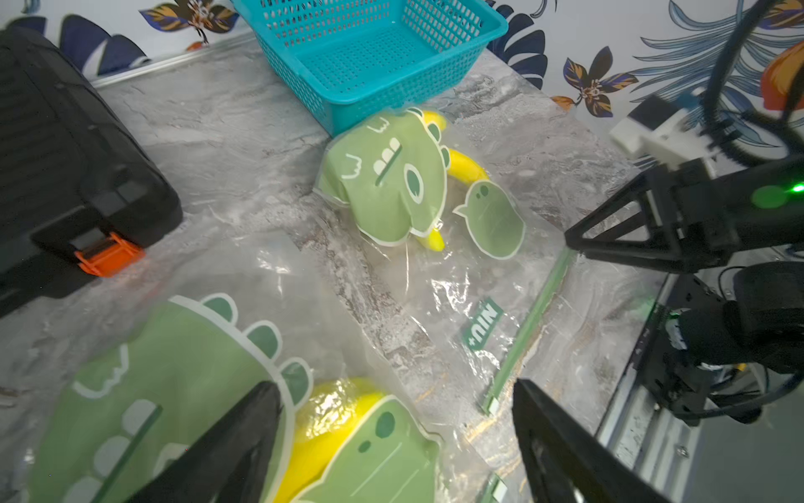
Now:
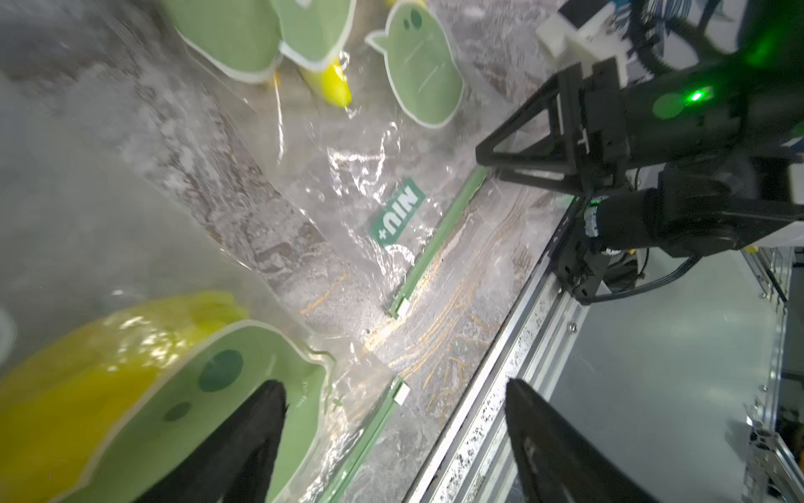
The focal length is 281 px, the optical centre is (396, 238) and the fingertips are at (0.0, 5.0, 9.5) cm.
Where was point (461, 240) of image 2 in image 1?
[539, 349]
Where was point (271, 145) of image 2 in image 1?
[396, 278]
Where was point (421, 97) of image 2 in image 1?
[492, 239]
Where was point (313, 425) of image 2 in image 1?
[432, 494]
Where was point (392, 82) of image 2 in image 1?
[471, 233]
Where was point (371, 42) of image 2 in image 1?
[456, 212]
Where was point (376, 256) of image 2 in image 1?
[468, 359]
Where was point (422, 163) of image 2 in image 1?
[498, 285]
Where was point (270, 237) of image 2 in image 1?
[393, 341]
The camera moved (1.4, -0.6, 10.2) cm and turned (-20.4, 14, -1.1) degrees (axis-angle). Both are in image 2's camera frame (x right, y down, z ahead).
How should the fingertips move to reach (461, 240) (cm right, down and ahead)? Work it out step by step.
Match in image 1: (539, 349)
Lens distortion: small
Corrected for the turn = (539, 349) rotated by (20.4, -14, 1.1) degrees = (453, 241)
Parallax in x = 453 - 461 = -8 px, too small to triangulate
Estimated depth ≈ 28.0 cm
Right of the camera = (x - centre x) * depth / focal length = (461 - 396) * 28.0 / 281 = 6.5 cm
Down from the camera = (y - centre y) * depth / focal length = (240 - 238) * 28.0 / 281 = 0.2 cm
From the fingertips = (right, down, depth) - fingertips = (6.5, 0.2, 28.0) - (0.0, 5.0, 9.5) = (6.5, -4.8, 18.5) cm
If I closed now, would that point be between the fingertips? no
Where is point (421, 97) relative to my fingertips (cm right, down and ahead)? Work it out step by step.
Match in image 1: (492, 239)
Lens distortion: small, but non-square pixels can throw off triangulation
Estimated depth ≈ 27.0 cm
Right of the camera ≈ 2.4 cm
Down from the camera ≈ -12.7 cm
From the fingertips = (right, down, depth) - fingertips = (2.4, -12.7, 27.0) - (0.0, 5.0, 9.5) = (2.4, -17.7, 17.5) cm
If I closed now, would that point be between the fingertips? no
